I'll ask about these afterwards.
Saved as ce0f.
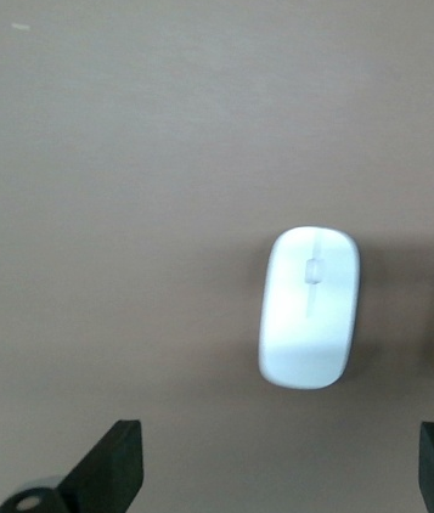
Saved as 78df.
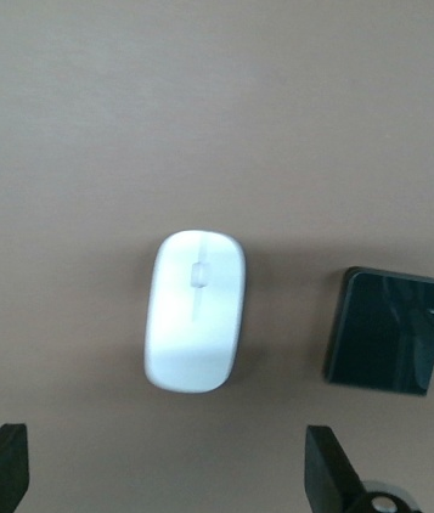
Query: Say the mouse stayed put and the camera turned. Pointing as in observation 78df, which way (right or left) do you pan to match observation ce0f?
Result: left
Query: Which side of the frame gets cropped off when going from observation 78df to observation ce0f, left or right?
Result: right
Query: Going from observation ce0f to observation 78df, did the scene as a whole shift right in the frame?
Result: no
